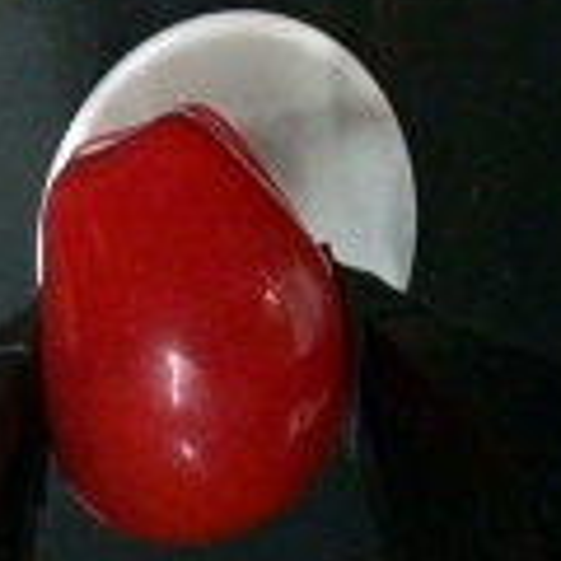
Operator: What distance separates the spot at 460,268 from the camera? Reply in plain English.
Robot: The spot at 460,268 sits 0.218 m from the camera.
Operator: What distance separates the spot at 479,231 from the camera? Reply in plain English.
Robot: The spot at 479,231 sits 0.214 m from the camera.
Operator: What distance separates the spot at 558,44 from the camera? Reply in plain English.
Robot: The spot at 558,44 sits 0.197 m from the camera.
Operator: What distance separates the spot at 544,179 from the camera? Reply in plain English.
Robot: The spot at 544,179 sits 0.213 m from the camera.
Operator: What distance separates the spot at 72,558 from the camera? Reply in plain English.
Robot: The spot at 72,558 sits 0.229 m from the camera.
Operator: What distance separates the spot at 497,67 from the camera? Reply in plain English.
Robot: The spot at 497,67 sits 0.195 m from the camera.
